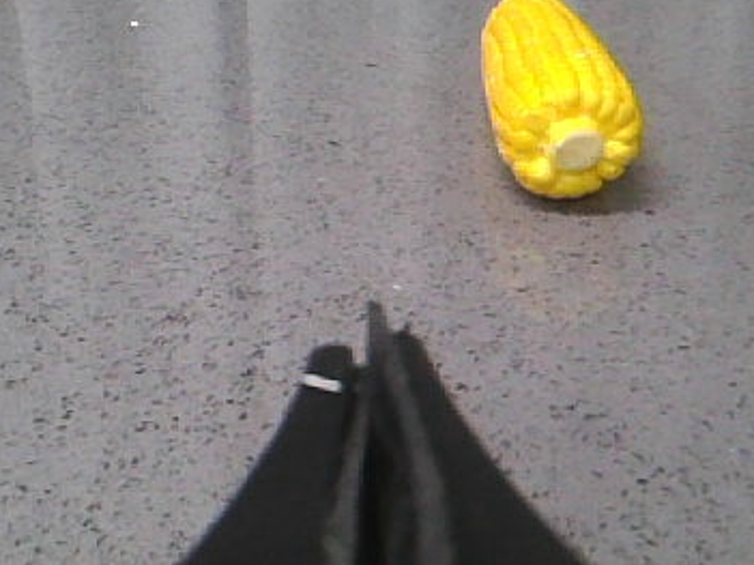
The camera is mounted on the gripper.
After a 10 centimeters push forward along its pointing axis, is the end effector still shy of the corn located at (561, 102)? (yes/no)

yes

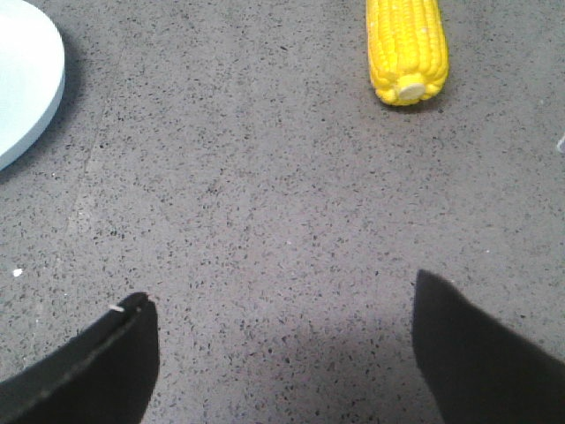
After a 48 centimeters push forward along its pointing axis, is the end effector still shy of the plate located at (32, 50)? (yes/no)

no

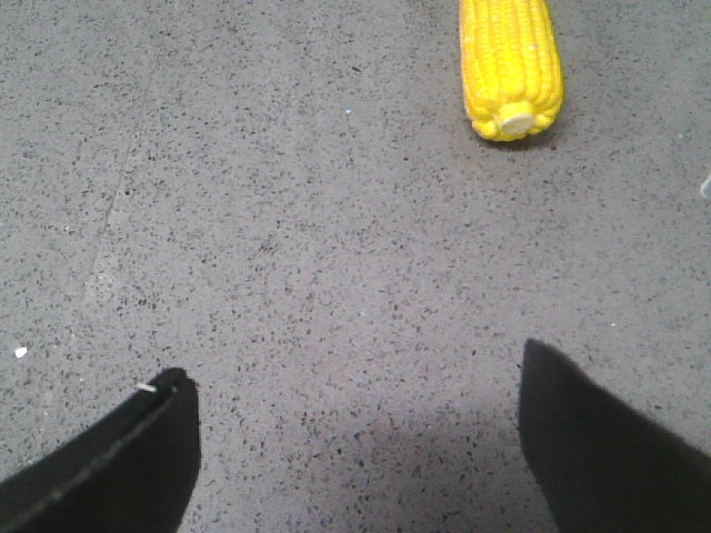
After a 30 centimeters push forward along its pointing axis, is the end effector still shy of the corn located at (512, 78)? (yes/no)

no

